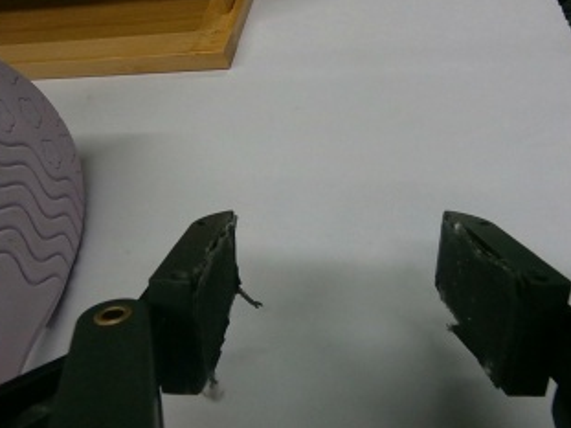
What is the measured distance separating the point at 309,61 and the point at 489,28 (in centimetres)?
8.6

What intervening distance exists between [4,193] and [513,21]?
21.7 centimetres

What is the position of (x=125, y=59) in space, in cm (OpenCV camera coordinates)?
(-8.0, -7.8, 20.4)

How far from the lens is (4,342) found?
0.11 metres

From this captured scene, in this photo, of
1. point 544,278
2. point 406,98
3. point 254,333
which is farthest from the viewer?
point 406,98

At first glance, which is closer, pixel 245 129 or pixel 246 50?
pixel 245 129

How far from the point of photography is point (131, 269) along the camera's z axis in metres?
0.14

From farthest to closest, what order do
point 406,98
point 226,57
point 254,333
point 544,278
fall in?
point 226,57, point 406,98, point 254,333, point 544,278

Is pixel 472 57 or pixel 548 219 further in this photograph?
pixel 472 57

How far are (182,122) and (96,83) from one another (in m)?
0.07

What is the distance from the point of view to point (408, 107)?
163mm

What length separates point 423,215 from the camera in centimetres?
13.4

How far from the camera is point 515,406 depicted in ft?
0.32

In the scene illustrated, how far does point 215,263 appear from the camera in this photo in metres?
0.08

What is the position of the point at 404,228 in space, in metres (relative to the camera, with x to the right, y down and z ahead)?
(0.040, 0.005, 0.132)

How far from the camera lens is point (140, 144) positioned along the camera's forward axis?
0.18 metres

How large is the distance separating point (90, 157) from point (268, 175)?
84 mm

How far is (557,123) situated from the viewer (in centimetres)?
14.5

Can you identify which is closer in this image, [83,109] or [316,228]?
[316,228]

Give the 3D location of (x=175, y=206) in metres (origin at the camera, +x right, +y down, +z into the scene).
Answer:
(-0.042, -0.003, 0.155)

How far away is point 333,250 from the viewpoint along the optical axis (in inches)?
5.22

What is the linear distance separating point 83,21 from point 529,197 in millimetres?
256
